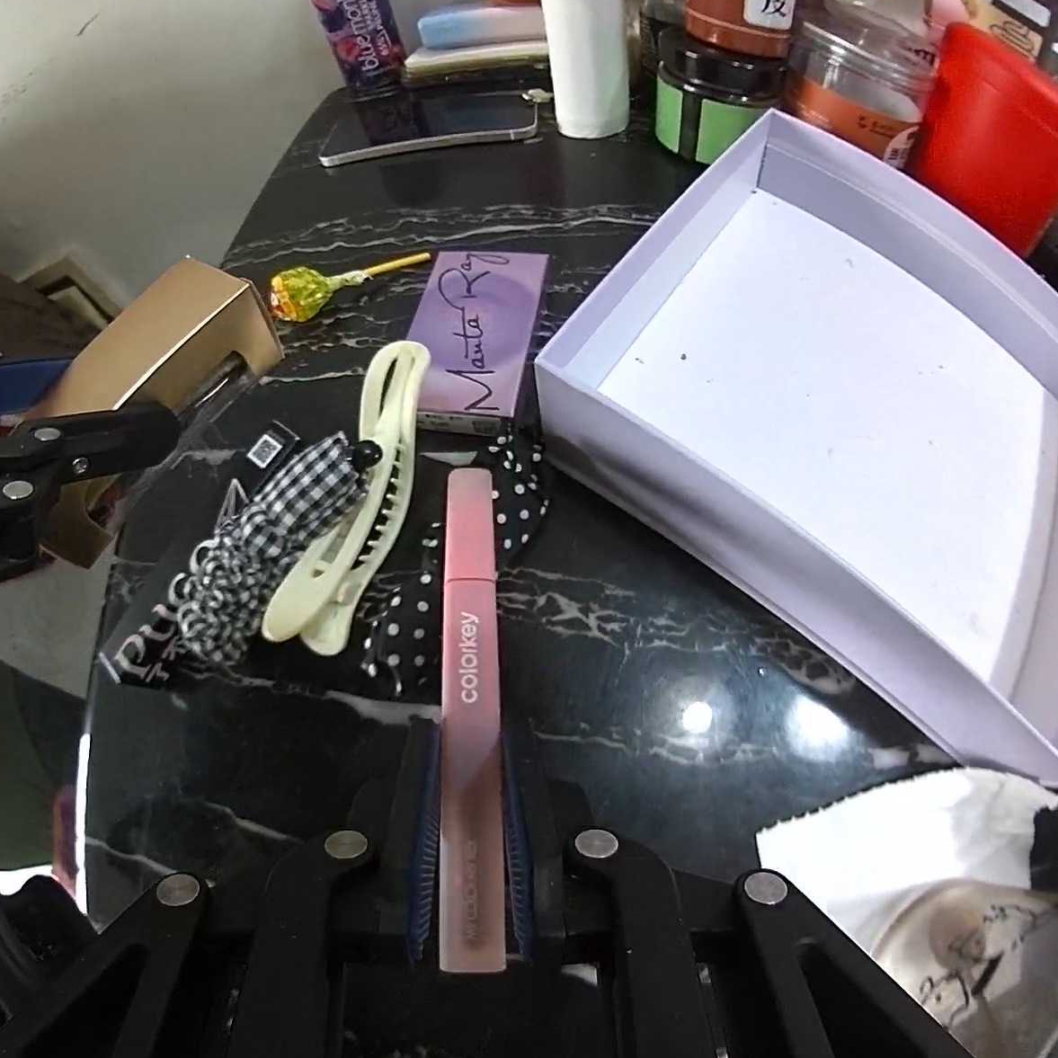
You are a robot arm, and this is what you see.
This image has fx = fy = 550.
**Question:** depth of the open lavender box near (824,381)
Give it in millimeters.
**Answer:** approx. 182 mm

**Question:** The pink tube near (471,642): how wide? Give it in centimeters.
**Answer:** approx. 1.2 cm

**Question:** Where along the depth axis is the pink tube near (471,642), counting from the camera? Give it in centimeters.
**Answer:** approx. 12.4 cm

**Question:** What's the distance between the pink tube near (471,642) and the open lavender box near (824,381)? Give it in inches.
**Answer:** approx. 7.2 in

